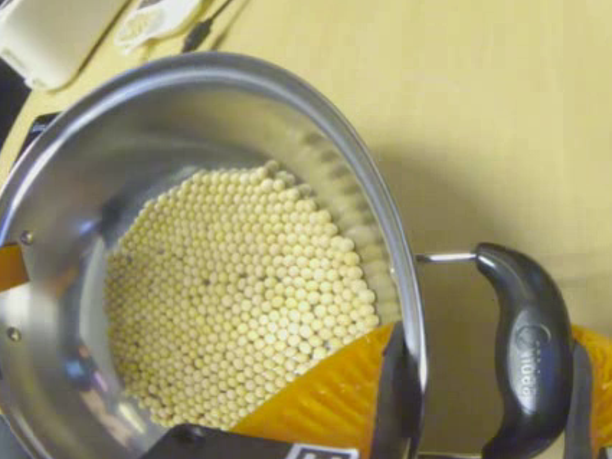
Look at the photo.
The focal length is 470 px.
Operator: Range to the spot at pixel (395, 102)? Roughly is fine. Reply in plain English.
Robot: From the viewpoint of this photo, the spot at pixel (395, 102) is 32 cm away.
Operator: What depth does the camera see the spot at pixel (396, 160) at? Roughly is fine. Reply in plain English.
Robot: Measured from the camera, the spot at pixel (396, 160) is 31 cm away.
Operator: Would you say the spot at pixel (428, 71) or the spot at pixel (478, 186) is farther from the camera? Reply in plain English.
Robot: Between the spot at pixel (478, 186) and the spot at pixel (428, 71), the one that lies farther from the camera is the spot at pixel (428, 71).
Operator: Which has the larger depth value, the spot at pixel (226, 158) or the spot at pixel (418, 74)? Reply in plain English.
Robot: In this photo, of the spot at pixel (226, 158) and the spot at pixel (418, 74), the more distant one is the spot at pixel (418, 74).
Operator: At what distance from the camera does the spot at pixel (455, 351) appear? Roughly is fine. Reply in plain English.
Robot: From the viewpoint of this photo, the spot at pixel (455, 351) is 24 cm away.
